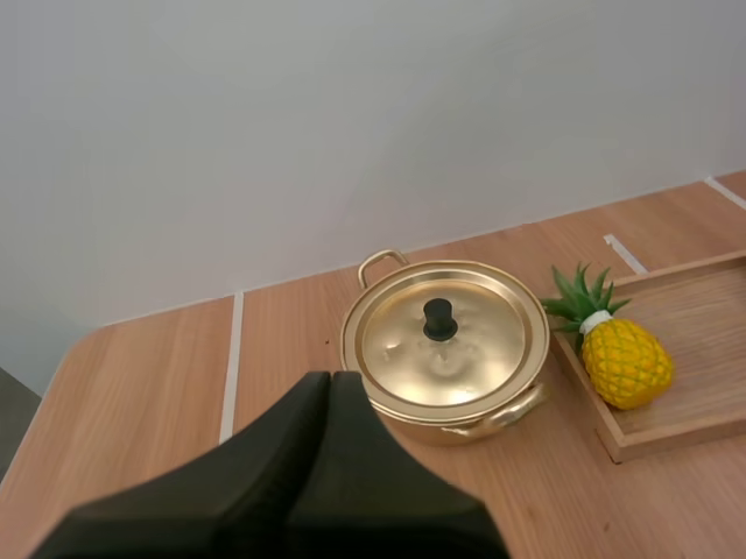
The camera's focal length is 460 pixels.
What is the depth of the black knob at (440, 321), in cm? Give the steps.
Physical size ≈ 3.3 cm
Opposite edges: (440, 298), (440, 340)
Apparent size = 340 - 298 = 42 px
Distance from the camera = focal length · physical size / apparent size = 460 · 3.3 / 42 = 36.1 cm
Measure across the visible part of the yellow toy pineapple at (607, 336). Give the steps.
Physical size ≈ 12.4 cm
Opposite edges: (564, 276), (652, 399)
Apparent size = √((652 - 564)² + (399 - 276)²) = 151 px
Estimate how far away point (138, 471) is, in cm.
41.2
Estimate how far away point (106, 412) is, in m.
0.470
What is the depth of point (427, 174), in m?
0.509
